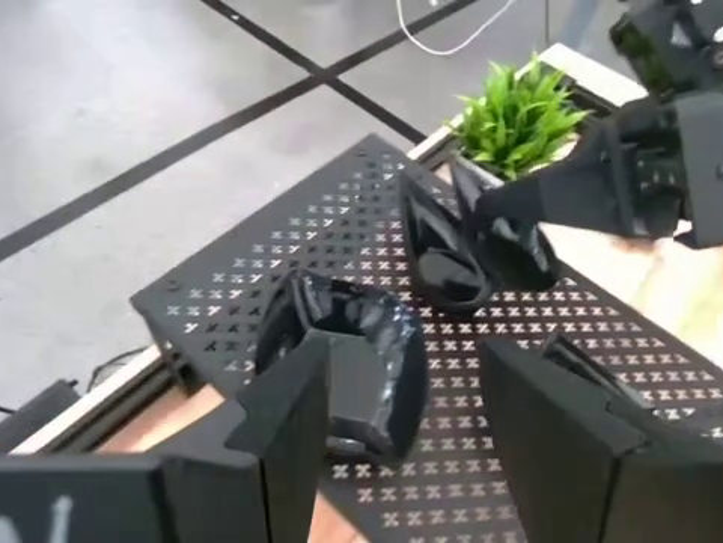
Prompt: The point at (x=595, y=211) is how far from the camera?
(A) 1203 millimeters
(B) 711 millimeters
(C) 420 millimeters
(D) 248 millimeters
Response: D

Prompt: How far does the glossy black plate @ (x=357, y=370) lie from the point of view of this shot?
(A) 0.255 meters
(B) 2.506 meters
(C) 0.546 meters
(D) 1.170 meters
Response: A

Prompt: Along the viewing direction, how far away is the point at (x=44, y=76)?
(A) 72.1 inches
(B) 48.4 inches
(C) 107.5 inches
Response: A

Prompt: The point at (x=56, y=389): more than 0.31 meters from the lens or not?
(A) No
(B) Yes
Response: B

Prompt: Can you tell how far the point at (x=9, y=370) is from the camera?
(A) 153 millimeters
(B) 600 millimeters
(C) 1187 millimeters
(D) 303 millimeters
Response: C

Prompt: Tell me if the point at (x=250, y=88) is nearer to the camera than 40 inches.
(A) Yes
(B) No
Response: B

